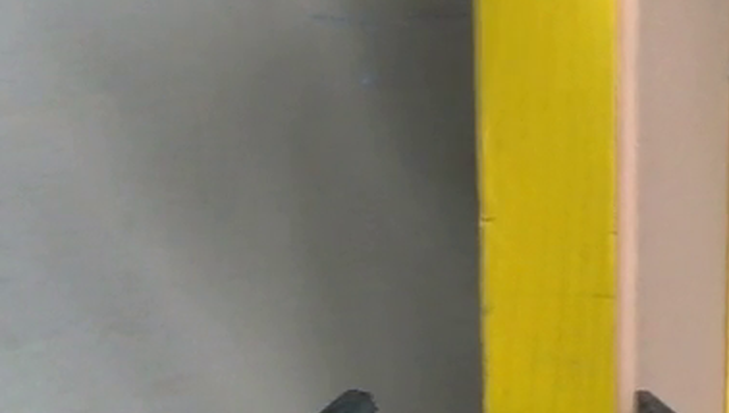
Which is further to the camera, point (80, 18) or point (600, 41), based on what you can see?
point (80, 18)

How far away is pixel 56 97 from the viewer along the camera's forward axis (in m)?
0.328

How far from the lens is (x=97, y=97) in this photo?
332mm

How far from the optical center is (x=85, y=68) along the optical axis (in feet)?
1.086

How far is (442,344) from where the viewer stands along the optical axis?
0.368 metres

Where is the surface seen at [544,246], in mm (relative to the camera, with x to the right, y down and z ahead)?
(23, 5, 105)

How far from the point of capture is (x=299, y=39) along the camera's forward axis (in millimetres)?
352

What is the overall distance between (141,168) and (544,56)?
9.99 inches

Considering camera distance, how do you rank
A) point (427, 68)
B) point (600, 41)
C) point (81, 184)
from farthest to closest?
point (427, 68) > point (81, 184) > point (600, 41)

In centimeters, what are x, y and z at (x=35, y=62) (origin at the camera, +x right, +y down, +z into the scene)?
(-11.3, -4.9, 32.7)

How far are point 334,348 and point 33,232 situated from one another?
0.392 ft

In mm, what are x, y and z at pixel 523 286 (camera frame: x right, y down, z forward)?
(20, 10, 106)

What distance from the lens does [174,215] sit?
338 mm

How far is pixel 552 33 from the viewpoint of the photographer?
10.4cm

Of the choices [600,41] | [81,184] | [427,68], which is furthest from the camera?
[427,68]

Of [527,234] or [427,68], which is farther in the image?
[427,68]

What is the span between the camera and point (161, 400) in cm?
33.7

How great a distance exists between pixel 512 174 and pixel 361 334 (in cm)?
26.0

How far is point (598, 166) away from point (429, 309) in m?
0.269

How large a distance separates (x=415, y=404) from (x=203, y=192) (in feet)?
0.413

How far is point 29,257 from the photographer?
1.067ft
